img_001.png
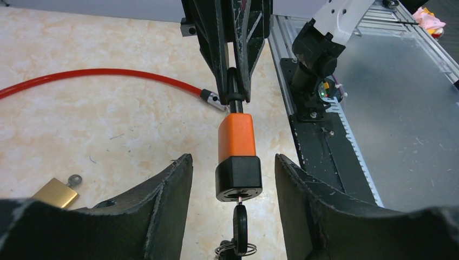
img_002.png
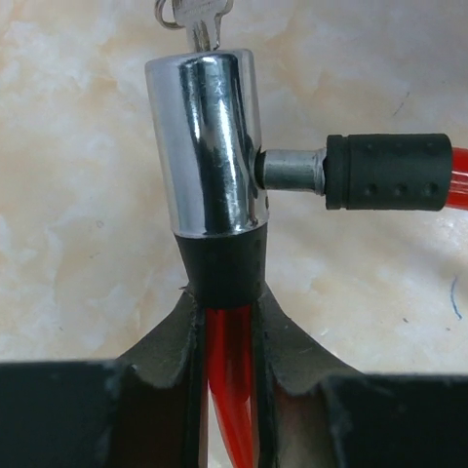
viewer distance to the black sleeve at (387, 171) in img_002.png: 0.090 metres
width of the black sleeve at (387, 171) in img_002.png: 0.016 metres
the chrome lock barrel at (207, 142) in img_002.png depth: 0.091 metres
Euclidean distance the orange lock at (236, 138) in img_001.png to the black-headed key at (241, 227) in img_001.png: 0.043 metres
